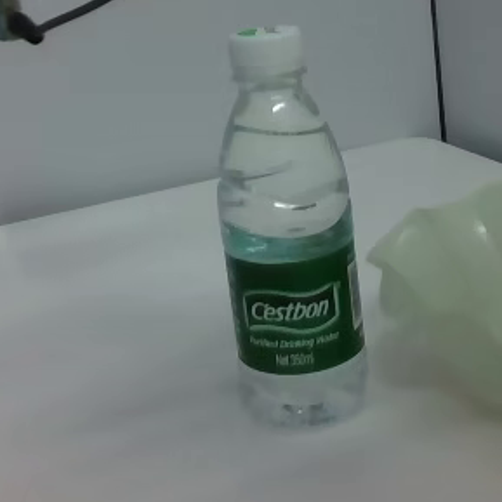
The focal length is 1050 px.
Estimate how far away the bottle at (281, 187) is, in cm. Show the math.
Actual span: about 17.9 cm
Opposite edges: (265, 29), (307, 424)
Span in the image = sqrt((307 - 265)^2 + (424 - 29)^2) = 397 px
Depth = focal length * actual span / span in the image = 1050 * 17.9 / 397 = 47.3 cm
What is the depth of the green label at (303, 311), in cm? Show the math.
Actual span: about 5.6 cm
Opposite edges: (234, 319), (359, 306)
Span in the image = sqrt((359 - 234)^2 + (319 - 306)^2) = 126 px
Depth = focal length * actual span / span in the image = 1050 * 5.6 / 126 = 46.7 cm
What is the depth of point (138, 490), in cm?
44.7
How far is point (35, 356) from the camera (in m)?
0.588
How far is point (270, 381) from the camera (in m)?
0.473
